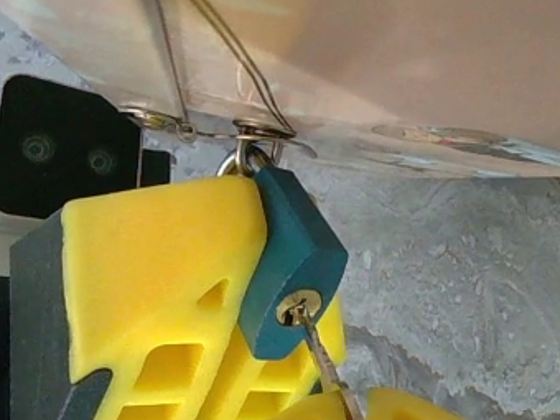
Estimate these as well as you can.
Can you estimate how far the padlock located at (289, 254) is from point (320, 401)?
Estimated: 2.4 centimetres.
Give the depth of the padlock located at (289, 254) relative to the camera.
10.4 centimetres or so.
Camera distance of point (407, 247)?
The depth is 28.3 centimetres.
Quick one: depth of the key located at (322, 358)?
Estimated at 10.5 centimetres.
